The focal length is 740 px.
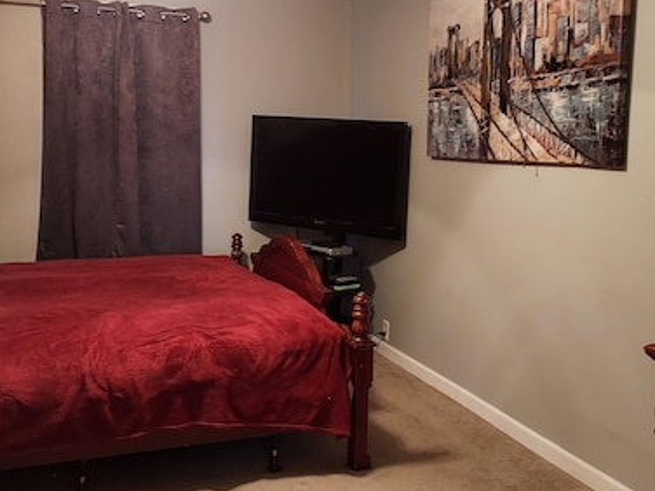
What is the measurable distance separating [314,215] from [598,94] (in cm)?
209

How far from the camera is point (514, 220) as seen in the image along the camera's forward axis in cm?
350

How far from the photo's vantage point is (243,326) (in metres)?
2.98

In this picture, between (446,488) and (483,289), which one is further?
(483,289)

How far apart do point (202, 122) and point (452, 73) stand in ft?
5.62

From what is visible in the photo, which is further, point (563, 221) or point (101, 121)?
point (101, 121)

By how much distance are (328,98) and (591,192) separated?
8.07ft

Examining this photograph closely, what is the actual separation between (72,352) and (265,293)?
101 centimetres

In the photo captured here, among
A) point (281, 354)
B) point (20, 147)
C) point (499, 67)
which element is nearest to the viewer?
point (281, 354)

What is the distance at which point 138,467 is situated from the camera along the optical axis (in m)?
3.13

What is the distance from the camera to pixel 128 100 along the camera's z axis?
4.39 metres

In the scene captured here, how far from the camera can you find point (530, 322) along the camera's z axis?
343 centimetres

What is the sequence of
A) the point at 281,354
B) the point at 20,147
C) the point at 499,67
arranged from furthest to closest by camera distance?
the point at 20,147, the point at 499,67, the point at 281,354

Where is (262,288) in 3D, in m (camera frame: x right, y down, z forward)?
(-0.32, 0.21, 3.58)

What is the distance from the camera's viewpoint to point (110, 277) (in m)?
3.77

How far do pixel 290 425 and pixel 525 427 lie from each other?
4.00 ft

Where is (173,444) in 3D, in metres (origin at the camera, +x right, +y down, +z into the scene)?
(-0.60, 0.78, 2.88)

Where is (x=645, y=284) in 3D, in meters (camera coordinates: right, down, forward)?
(1.20, 0.15, 2.80)

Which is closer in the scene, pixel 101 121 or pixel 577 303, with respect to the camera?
pixel 577 303

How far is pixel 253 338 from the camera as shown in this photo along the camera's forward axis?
2.90m

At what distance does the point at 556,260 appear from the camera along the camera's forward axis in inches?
128

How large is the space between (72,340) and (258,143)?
2287mm

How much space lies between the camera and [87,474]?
2.97 m
